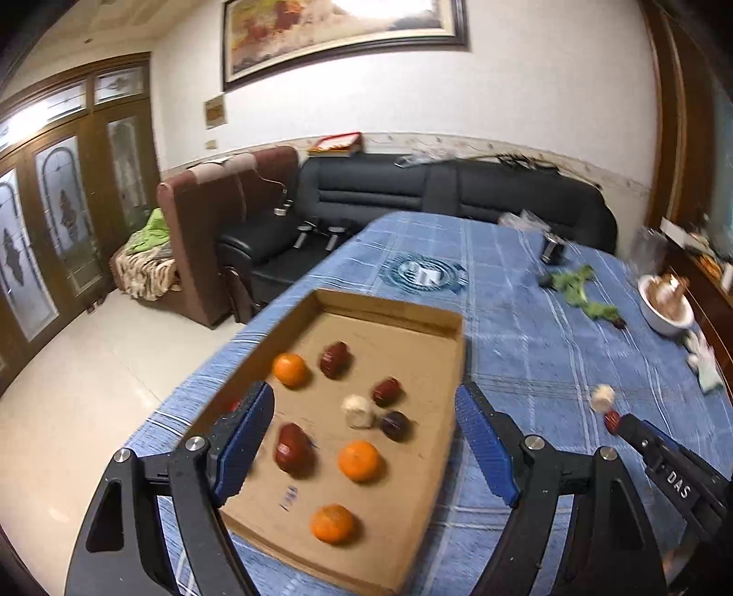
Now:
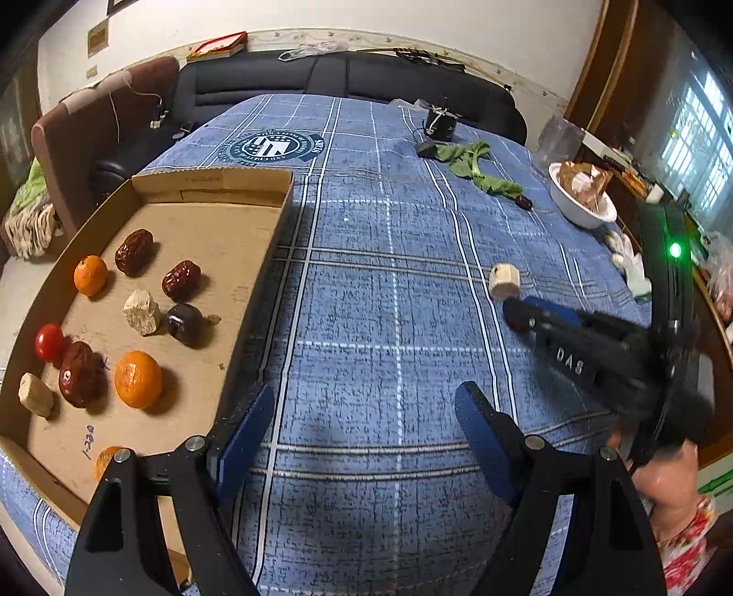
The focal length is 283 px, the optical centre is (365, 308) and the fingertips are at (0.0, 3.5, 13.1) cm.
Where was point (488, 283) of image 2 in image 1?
[592, 400]
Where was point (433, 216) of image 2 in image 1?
[555, 348]
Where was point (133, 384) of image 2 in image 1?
[359, 464]
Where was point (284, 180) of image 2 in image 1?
[456, 320]
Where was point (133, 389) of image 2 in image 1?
[359, 468]
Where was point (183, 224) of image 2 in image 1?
[370, 341]
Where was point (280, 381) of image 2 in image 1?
[459, 467]
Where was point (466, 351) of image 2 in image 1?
[574, 449]
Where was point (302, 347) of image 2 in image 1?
[471, 445]
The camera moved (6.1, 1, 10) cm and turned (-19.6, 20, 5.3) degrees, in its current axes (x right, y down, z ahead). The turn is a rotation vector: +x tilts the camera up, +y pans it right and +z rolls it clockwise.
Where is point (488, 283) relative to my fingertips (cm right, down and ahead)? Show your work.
In image 1: (592, 400)
Lens distortion: too large to triangulate
Estimated depth ≈ 24.3 cm
Right of the camera ≈ 11.4 cm
Down from the camera ≈ -2.3 cm
From the fingertips = (right, down, depth) − fingertips = (11.4, -2.3, 24.3) − (0.0, 3.5, 13.1) = (11.4, -5.8, 11.2) cm
Is that point where the fingertips would close? no
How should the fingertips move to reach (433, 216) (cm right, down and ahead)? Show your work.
In image 1: (555, 348)
Lens distortion: too large to triangulate
Estimated depth ≈ 27.5 cm
Right of the camera ≈ 7.0 cm
Down from the camera ≈ -9.5 cm
From the fingertips = (right, down, depth) − fingertips = (7.0, -9.5, 27.5) − (0.0, 3.5, 13.1) = (7.0, -13.0, 14.4) cm
Is that point where the fingertips would close? no
